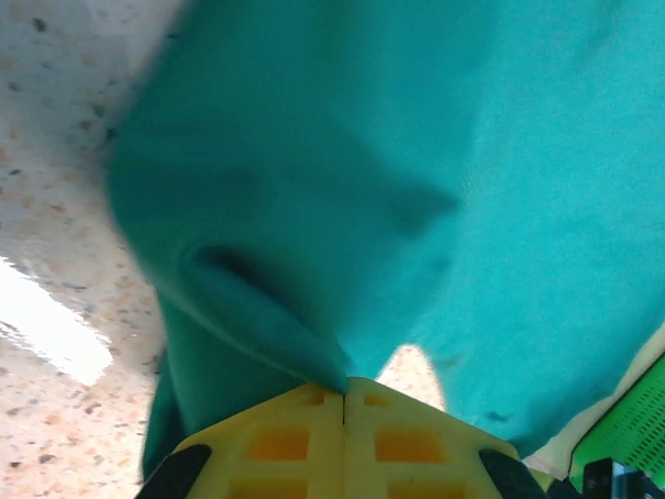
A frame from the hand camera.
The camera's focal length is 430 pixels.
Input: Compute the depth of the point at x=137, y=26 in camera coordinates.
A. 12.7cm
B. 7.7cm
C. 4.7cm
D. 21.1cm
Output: B.
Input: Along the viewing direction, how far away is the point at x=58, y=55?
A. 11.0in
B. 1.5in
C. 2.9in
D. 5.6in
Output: C.
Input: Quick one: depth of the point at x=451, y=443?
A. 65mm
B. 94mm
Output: A.
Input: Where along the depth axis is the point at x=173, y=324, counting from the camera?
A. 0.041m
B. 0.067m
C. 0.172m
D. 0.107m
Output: D.
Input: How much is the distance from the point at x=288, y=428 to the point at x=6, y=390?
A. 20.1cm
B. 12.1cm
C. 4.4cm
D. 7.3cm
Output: D.
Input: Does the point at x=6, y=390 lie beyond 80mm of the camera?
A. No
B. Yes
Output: B.
